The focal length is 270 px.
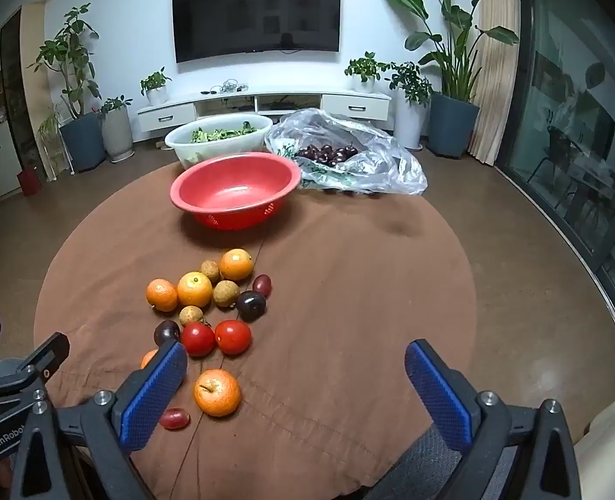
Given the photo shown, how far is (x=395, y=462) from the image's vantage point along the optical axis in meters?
0.152

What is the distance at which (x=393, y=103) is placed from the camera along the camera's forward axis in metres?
1.871

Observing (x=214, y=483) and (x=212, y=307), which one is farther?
(x=212, y=307)

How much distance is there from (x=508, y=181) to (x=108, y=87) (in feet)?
12.171

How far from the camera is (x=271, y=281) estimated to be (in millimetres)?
283

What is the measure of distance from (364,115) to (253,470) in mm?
2122

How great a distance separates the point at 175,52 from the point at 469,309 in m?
2.519

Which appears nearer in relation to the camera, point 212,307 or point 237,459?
point 237,459

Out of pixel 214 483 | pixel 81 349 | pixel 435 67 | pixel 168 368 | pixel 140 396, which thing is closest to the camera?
pixel 140 396

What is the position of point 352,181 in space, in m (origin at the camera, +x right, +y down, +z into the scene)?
(0.070, -0.107, 0.399)

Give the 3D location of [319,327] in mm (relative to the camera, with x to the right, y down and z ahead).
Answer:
(12, 76, 253)

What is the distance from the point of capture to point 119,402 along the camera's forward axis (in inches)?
2.23

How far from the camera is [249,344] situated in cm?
23.4

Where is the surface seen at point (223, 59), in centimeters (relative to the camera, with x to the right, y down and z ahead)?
(-66.8, -160.0, 171.9)

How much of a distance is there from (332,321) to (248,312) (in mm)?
83

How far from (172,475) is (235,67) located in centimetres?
242.4

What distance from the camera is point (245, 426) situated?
17.5 centimetres

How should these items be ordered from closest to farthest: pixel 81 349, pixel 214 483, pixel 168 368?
pixel 168 368 → pixel 214 483 → pixel 81 349

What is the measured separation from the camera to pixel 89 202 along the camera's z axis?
4.448 ft

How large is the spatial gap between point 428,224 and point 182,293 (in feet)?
1.209

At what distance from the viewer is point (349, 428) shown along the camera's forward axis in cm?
17.7

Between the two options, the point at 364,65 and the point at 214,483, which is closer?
the point at 214,483

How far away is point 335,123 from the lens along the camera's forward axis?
1.515ft
